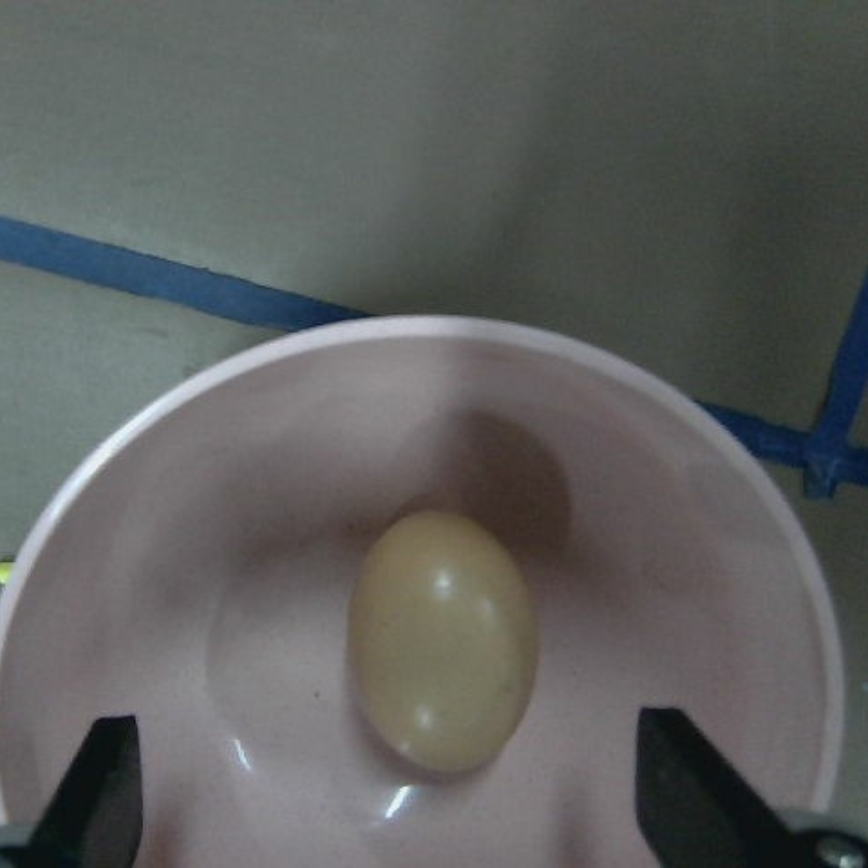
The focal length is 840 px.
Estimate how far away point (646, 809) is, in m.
0.14
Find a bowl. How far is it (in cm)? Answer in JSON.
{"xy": [178, 592], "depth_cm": 19.8}
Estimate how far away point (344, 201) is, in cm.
19.7
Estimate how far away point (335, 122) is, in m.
0.19
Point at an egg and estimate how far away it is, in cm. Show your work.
Location: (443, 632)
Opposite edges: (442, 512), (442, 771)
Size in pixels = 771 − 512 = 259 px
Real size ≈ 5.7 cm
Distance from the camera = focal length × real size / size in pixels = 840 × 5.7 / 259 = 18.5 cm
